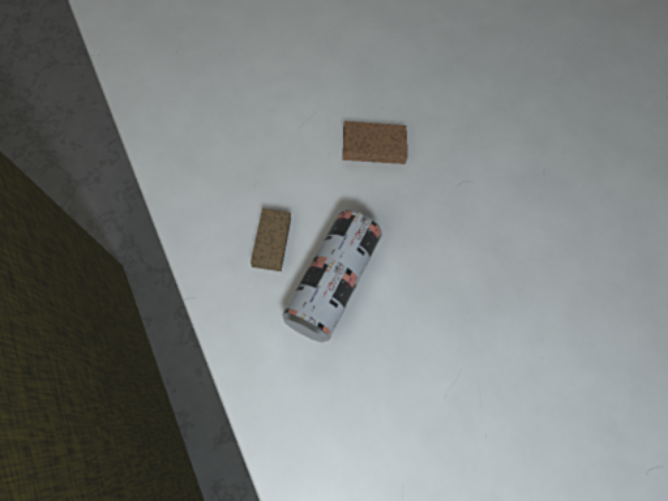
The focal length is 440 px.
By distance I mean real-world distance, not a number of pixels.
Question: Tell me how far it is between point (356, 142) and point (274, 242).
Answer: about 16 cm

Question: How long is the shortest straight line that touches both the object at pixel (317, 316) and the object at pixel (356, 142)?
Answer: about 9 cm

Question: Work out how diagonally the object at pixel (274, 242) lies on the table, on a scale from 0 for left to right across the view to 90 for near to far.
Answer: about 82 deg

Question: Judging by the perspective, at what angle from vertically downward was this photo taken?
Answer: about 22 deg

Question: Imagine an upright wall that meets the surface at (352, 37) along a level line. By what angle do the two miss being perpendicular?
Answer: about 0 deg

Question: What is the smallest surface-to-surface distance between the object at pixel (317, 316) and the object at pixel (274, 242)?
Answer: about 3 cm

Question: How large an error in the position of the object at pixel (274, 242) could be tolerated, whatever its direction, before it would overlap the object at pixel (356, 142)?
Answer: about 10 cm

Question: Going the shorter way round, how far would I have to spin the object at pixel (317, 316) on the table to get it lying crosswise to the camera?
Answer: about 63 deg

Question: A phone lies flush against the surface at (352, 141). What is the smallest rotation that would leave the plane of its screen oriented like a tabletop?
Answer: about 0 deg

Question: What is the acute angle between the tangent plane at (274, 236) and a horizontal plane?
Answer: about 0 deg

